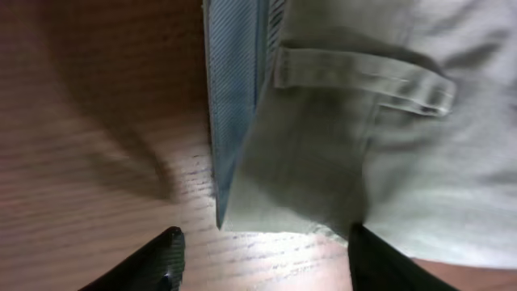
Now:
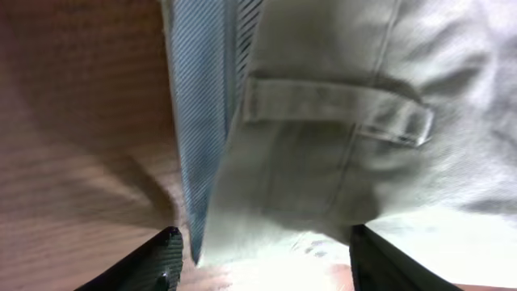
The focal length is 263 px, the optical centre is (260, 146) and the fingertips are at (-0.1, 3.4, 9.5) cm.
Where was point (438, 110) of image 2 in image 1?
[459, 82]
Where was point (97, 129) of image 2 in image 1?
[121, 103]
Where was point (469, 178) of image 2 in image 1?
[489, 148]
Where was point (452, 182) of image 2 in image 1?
[473, 153]
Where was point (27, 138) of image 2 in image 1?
[53, 109]
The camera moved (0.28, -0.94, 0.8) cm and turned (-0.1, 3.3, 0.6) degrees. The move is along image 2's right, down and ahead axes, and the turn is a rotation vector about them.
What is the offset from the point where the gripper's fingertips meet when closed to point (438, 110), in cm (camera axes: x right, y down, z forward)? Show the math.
Match in image 1: (459, 82)
Lens distortion: small
Corrected for the turn = (459, 82) rotated by (0.1, -3.3, -0.6) degrees = (436, 82)
Disparity in y = 82 - 110 = -28 px
Pixels from centre = 82 - 146 = -64 px
Depth = (focal length * move down - pixels from centre * move ahead) / disparity = (263 * (-0.94) - (-64) * 0.8) / (-28) = (-247.22 - (-51.2)) / (-28) = -196.02 / (-28) = 7.0 cm
Right of the camera = (x - centre x) * depth / focal length = (438 - 260) * 7.0 / 263 = 4.7 cm
Down from the camera = (y - centre y) * depth / focal length = (110 - 146) * 7.0 / 263 = -1.0 cm
Offset = (right, down, depth) - fingertips = (4.7, -1.0, 7.0) - (-0.1, 3.4, 9.5) = (4.8, -4.4, -2.5) cm
Between the fingers? no
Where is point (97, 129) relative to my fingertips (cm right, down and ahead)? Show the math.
Match in image 1: (121, 103)
Lens distortion: small
Corrected for the turn = (121, 103) rotated by (0.1, -3.3, -0.6) degrees = (100, 103)
Disparity in y = 103 - 129 = -26 px
Pixels from centre = 103 - 146 = -43 px
Depth = (focal length * move down - pixels from centre * move ahead) / disparity = (263 * (-0.94) - (-43) * 0.8) / (-26) = (-247.22 - (-34.4)) / (-26) = -212.82 / (-26) = 8.2 cm
Right of the camera = (x - centre x) * depth / focal length = (97 - 260) * 8.2 / 263 = -5.1 cm
Down from the camera = (y - centre y) * depth / focal length = (129 - 146) * 8.2 / 263 = -0.5 cm
Offset = (right, down, depth) - fingertips = (-5.1, -0.5, 8.2) - (-0.1, 3.4, 9.5) = (-5.0, -3.9, -1.3) cm
Between the fingers? no
